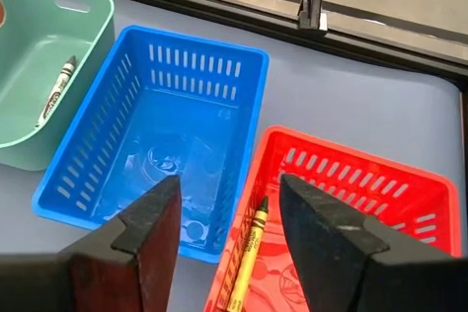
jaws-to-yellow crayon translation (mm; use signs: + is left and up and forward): [-12, -102, 56]
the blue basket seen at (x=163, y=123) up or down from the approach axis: down
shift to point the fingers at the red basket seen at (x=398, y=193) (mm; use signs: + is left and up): [-112, -48]
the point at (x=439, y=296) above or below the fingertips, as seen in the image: below
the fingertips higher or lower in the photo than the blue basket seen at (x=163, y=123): lower
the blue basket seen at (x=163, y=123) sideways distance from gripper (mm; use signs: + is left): 44
